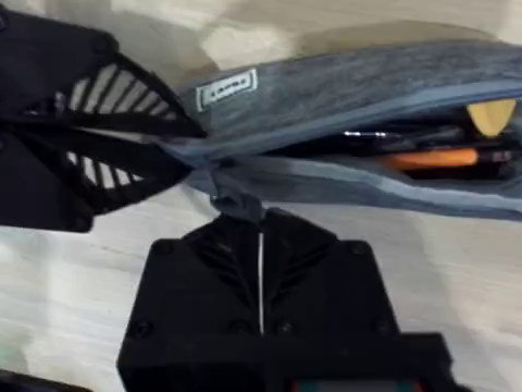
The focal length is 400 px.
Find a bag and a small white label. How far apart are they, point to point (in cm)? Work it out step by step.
Bag: pixel (269, 107), depth ≈ 20.1 cm
Small white label: pixel (239, 83), depth ≈ 22.2 cm
Difference across the image ≈ 2.4 cm
Depth difference = 22.2 - 20.1 = 2.1 cm
Total distance = sqrt(difference across the image^2 + depth difference^2) = sqrt(2.4^2 + 2.1^2) = 3.2 cm
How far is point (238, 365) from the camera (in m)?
0.105
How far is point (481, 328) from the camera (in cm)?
31.2
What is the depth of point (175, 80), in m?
0.268
